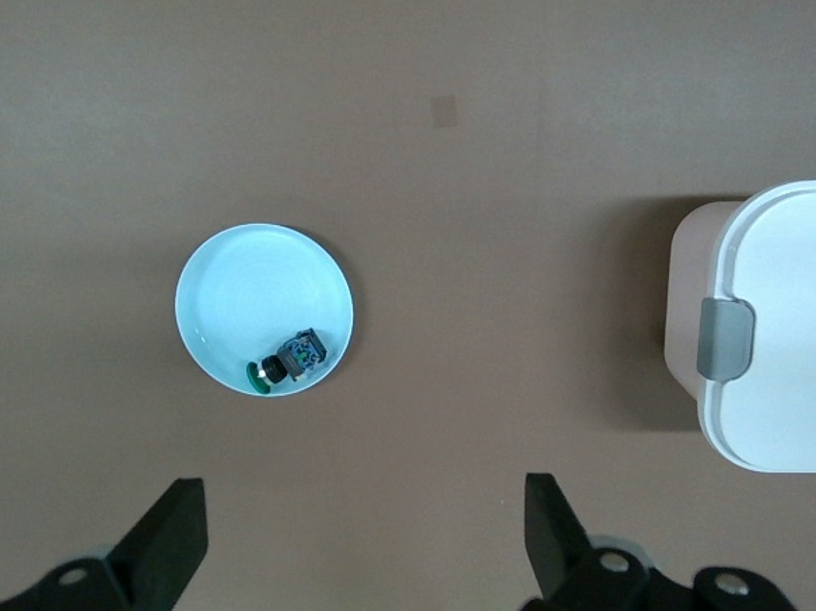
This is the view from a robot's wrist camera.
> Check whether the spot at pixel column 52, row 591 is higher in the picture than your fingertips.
no
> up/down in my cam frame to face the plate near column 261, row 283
up
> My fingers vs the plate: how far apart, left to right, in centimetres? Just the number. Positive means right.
-13.9
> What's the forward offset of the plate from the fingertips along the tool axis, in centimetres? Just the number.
40.5
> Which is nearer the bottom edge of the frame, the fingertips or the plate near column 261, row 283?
the fingertips
